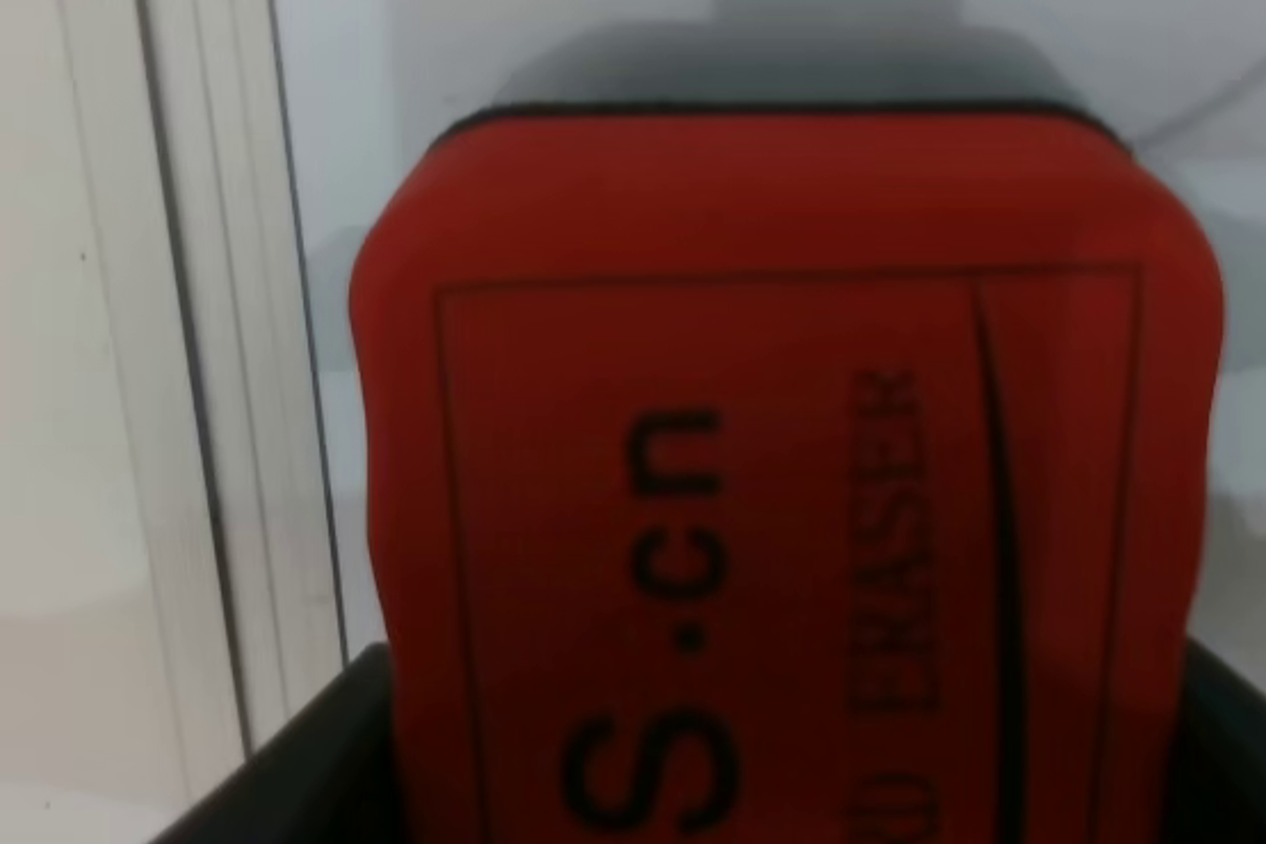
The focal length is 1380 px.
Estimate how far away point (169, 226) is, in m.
0.12
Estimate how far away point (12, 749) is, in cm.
13.5
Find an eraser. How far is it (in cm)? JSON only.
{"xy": [788, 498], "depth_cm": 8.9}
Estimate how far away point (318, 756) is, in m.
0.09
